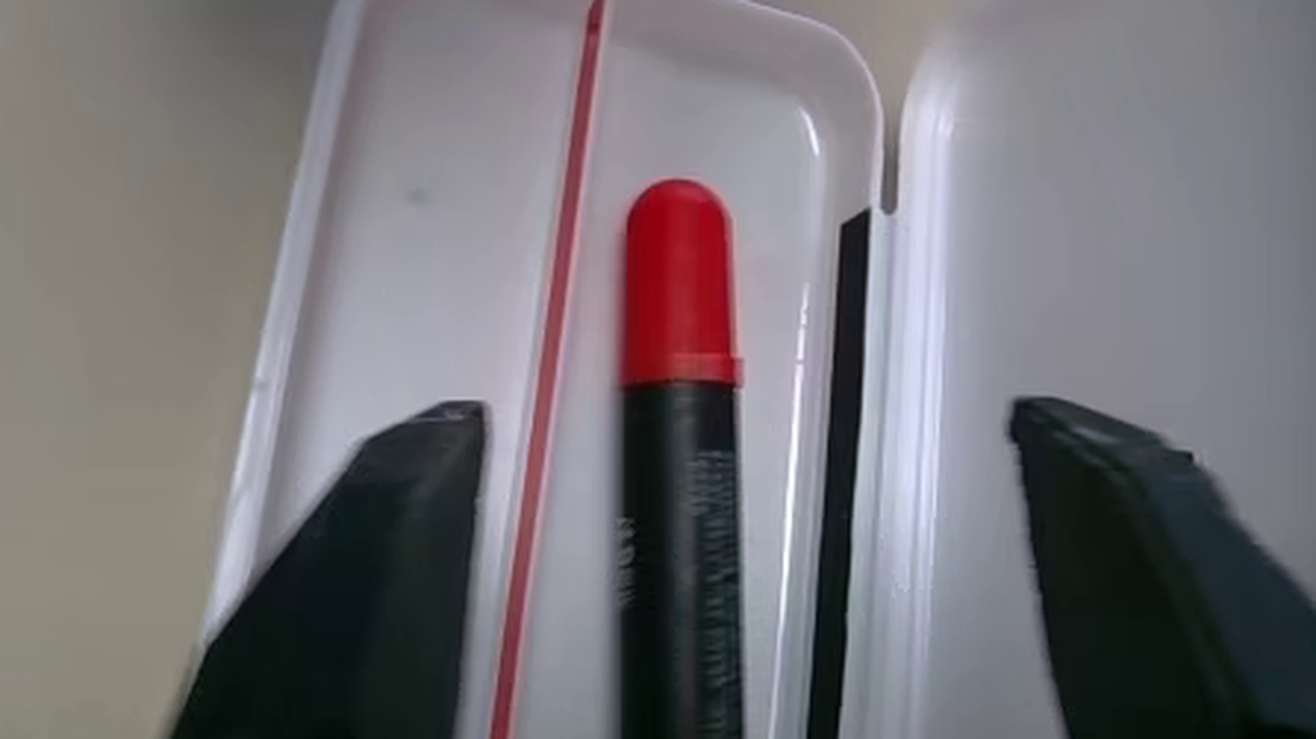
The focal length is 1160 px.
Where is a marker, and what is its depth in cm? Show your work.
Position in the image: (678, 540)
Edges: (619, 546), (736, 545)
Apparent span = √((736 - 619)² + (546 - 545)²) = 117 px
Actual span ≈ 1.6 cm
Distance = focal length × actual span / apparent span = 1160 × 1.6 / 117 = 15.9 cm
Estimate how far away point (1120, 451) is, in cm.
10.0
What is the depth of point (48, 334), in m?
0.153
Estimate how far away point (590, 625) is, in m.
0.163
